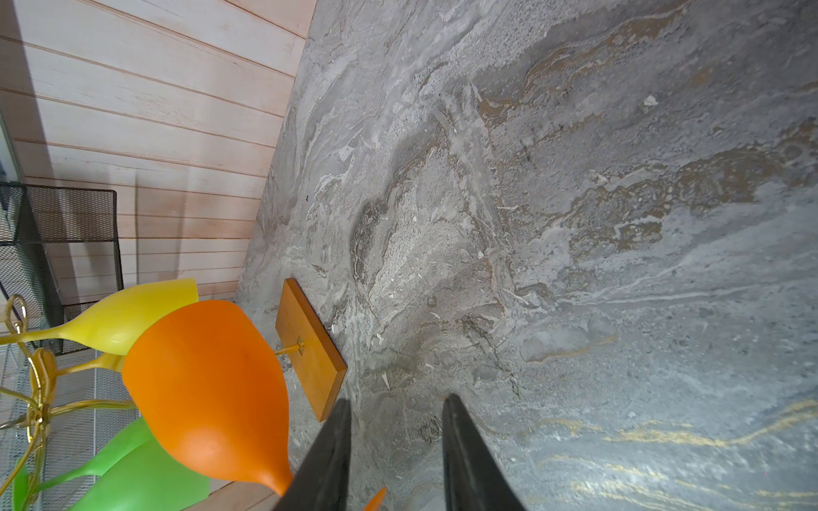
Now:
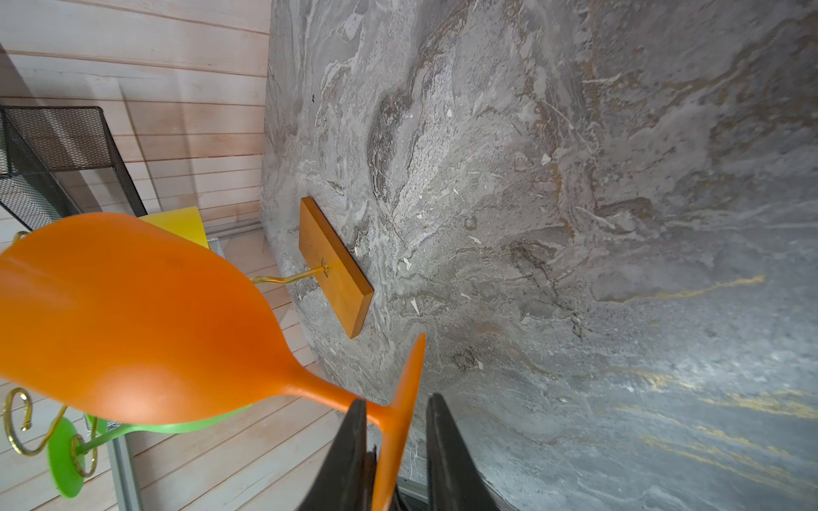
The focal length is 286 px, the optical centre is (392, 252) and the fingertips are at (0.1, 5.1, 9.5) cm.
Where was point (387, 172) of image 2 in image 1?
[366, 259]
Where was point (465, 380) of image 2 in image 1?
[431, 454]
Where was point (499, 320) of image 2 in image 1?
[457, 387]
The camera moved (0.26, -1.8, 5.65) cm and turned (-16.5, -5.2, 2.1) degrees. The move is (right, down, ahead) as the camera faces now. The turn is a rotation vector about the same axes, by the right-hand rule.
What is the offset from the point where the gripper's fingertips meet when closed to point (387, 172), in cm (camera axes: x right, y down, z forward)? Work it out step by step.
Same point in image 1: (366, 259)
Lens distortion: small
With the camera's turn undone = (366, 259) rotated by (16.5, 5.2, -2.1) degrees = (390, 175)
Shift in x = 390 - 387 = 3 px, too small to triangulate
Estimated depth: about 32.3 cm
Right of the camera: about -0.6 cm
Down from the camera: about -8.4 cm
From the fingertips = (right, down, depth) - fingertips = (-0.6, -8.4, 32.3) - (0.1, 5.1, 9.5) = (-0.7, -13.5, 22.8) cm
Would closing now pinch that exact spot? no
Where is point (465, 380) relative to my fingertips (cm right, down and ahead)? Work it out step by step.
Same point in image 1: (431, 454)
Lens distortion: small, but non-square pixels can throw off triangulation
Estimated depth: about 30.6 cm
Right of the camera: about 7.8 cm
Down from the camera: about 12.9 cm
From the fingertips = (right, down, depth) - fingertips = (7.8, 12.9, 30.6) - (0.1, 5.1, 9.5) = (7.7, 7.8, 21.1) cm
Would closing now pinch that exact spot? no
